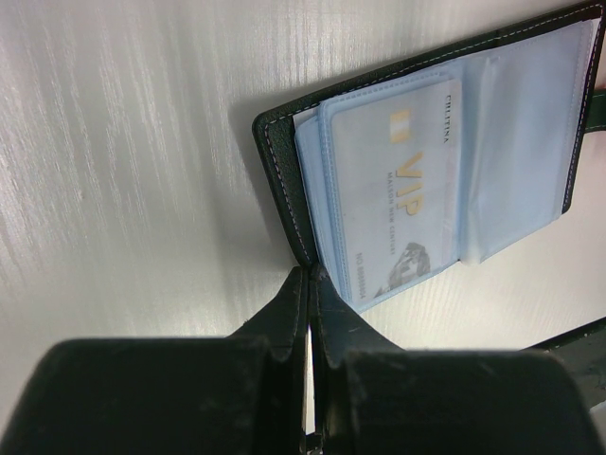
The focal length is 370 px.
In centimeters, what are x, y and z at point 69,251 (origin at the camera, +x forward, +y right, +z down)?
(11.7, -7.6, 0.7)

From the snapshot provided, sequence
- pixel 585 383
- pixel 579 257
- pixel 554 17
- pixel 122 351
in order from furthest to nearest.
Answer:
pixel 585 383
pixel 579 257
pixel 554 17
pixel 122 351

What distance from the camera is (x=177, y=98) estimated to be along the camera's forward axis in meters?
0.109

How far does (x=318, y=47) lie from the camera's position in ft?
0.390

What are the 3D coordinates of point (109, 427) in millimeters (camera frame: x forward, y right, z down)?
(30, -16, 16)

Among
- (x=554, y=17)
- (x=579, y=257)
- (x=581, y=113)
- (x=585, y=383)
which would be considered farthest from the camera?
(x=585, y=383)

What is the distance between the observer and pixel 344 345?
73 mm

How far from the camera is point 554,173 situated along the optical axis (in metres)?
0.182

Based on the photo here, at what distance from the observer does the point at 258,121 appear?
0.119m

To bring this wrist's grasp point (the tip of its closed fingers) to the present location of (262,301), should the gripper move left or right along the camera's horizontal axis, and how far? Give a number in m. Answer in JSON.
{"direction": "left", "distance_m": 0.020}

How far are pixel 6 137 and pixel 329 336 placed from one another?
0.099m

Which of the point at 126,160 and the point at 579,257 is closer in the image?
the point at 126,160

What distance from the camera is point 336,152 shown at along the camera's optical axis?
12.6 centimetres

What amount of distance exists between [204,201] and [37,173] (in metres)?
0.048

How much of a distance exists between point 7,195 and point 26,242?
15 mm

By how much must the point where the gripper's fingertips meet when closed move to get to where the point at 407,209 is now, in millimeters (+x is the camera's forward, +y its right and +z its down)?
(2, 40, -27)

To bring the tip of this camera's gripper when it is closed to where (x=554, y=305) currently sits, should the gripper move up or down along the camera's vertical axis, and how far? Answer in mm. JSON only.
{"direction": "down", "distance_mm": 35}

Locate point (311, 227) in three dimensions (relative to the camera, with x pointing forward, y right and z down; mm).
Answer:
(139, 1, 0)

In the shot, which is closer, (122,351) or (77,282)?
(122,351)

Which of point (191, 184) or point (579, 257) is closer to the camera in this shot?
point (191, 184)

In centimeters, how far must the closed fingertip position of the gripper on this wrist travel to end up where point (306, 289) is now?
3.5

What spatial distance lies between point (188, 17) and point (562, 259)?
25.0cm

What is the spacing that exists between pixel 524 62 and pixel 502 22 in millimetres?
18

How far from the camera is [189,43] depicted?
4.11 inches

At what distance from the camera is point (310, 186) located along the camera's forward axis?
0.129 metres

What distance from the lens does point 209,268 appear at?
139 mm

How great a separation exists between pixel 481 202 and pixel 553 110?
0.051 metres
